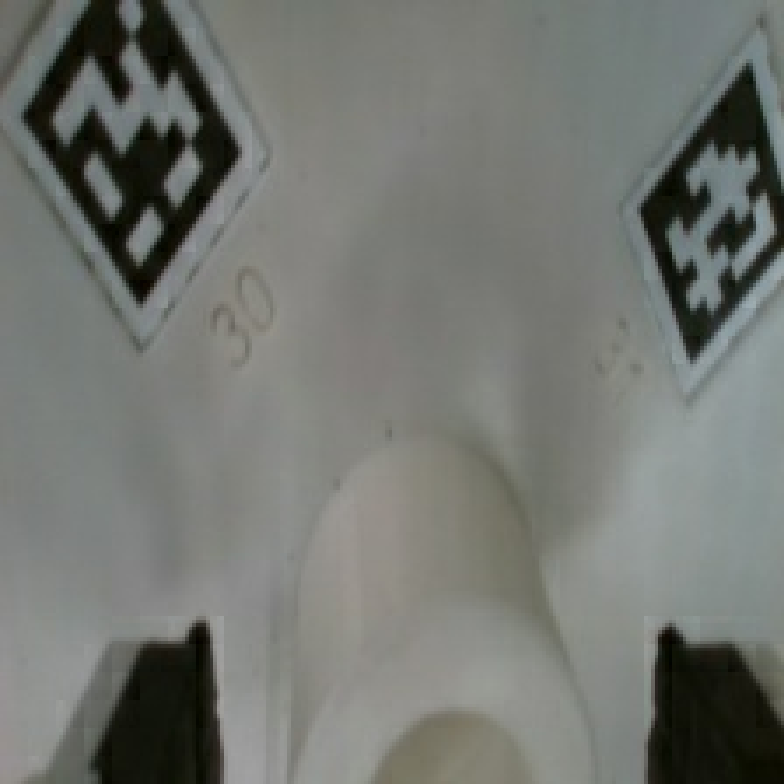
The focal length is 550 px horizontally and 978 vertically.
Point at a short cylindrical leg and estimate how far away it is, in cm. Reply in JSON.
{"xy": [435, 579], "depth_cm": 7.2}
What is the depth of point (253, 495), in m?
0.091
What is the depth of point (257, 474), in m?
0.090
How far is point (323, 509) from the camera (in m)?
0.093
